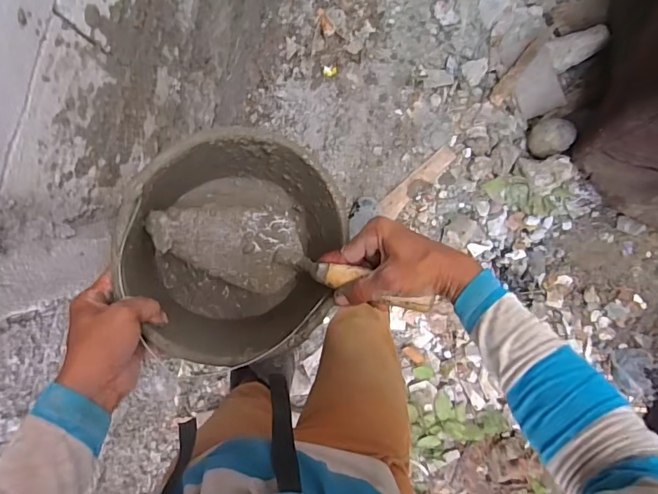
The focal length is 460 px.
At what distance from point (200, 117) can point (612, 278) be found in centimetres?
115.3

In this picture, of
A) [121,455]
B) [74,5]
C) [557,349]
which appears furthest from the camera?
[121,455]

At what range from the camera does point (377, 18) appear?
1252 mm

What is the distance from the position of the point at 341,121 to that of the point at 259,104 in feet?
0.72

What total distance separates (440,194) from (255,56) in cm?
61.5

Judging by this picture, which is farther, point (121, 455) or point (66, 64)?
point (121, 455)

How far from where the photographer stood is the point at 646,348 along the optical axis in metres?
1.26

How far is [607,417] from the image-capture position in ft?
1.20

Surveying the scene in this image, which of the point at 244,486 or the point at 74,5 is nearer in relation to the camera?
the point at 244,486

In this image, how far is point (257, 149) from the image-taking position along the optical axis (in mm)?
524

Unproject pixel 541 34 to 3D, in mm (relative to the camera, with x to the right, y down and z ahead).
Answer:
(583, -584, 1267)

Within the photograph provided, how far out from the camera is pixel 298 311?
59.3 centimetres

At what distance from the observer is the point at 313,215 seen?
1.853 ft

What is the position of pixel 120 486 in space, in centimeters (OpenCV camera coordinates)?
(-56.8, 65.2, 125.6)

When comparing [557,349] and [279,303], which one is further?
[279,303]

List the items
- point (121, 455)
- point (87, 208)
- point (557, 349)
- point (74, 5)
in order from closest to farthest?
point (557, 349)
point (74, 5)
point (87, 208)
point (121, 455)

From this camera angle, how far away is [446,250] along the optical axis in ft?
1.44

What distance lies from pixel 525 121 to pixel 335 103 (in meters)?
0.53

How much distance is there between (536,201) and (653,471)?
1029 millimetres

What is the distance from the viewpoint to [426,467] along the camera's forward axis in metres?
1.31

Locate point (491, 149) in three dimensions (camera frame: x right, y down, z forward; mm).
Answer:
(442, -266, 1256)

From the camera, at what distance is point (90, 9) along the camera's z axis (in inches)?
20.44

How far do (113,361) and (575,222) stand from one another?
1258 mm
